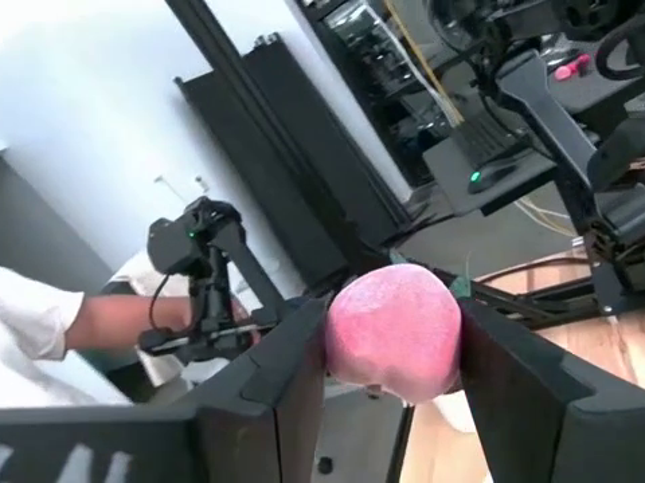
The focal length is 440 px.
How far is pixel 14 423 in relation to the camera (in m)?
0.036

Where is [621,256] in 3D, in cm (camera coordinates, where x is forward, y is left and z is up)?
(55.0, -40.0, -2.1)

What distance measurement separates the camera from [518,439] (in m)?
0.070

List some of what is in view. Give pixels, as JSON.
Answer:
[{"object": "white sleeve", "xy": [49, 322]}]

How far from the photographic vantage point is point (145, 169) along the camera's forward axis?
2990 millimetres

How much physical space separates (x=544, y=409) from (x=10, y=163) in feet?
12.293

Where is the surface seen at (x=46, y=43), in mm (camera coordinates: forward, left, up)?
(2799, 1699, 1224)

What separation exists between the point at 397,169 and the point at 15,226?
281.4cm

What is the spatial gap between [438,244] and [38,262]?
8.781 feet

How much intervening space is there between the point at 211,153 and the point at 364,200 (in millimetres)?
1173

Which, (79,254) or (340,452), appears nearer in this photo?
(340,452)

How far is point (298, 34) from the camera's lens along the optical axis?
3.459 m

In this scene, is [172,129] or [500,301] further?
[172,129]

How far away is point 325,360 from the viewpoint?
0.096m

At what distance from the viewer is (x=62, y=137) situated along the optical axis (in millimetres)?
2967

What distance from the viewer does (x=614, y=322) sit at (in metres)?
0.578

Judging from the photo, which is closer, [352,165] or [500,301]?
[500,301]

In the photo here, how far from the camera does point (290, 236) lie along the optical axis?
331.4 cm
